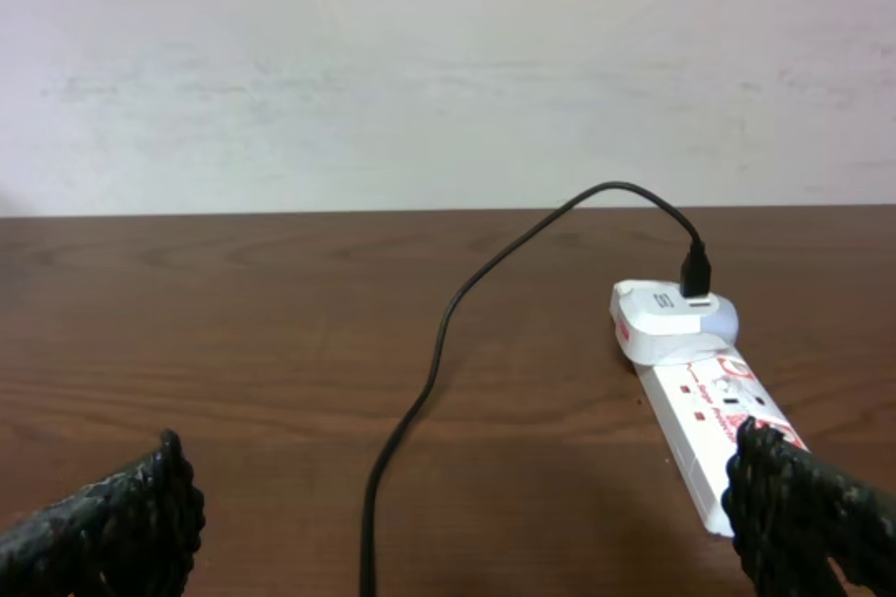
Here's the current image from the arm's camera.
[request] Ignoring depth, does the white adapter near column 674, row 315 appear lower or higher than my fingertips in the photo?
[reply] higher
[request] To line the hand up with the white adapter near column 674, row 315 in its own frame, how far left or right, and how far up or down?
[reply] right 13.4 centimeters, down 7.5 centimeters
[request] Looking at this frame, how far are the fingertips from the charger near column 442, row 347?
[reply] 29.9 centimeters
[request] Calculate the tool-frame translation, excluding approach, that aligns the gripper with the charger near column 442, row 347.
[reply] left 0.9 centimeters, down 12.7 centimeters
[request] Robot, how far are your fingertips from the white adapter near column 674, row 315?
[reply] 26.8 centimeters
